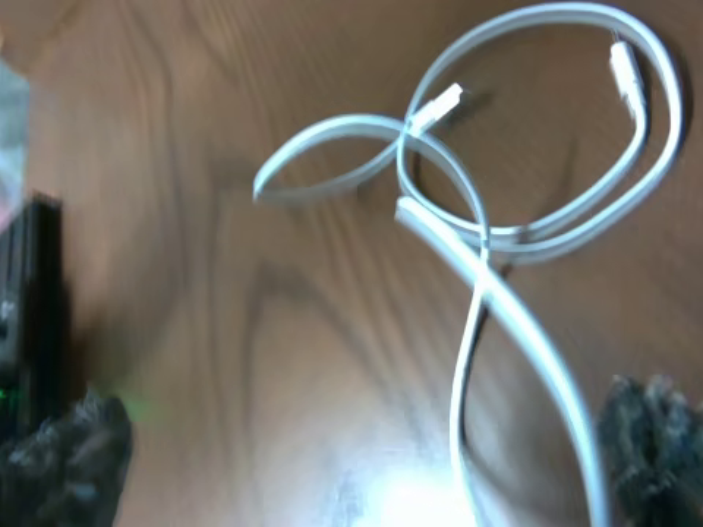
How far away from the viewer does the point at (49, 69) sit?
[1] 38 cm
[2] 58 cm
2
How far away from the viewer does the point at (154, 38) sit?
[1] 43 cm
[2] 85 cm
1
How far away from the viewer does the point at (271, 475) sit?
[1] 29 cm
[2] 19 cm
2
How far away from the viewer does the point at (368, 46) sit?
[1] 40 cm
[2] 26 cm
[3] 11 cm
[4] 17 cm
2
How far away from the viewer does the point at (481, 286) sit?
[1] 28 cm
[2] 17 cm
2
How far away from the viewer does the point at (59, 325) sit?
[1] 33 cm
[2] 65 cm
1
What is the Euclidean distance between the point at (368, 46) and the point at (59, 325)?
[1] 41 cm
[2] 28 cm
2
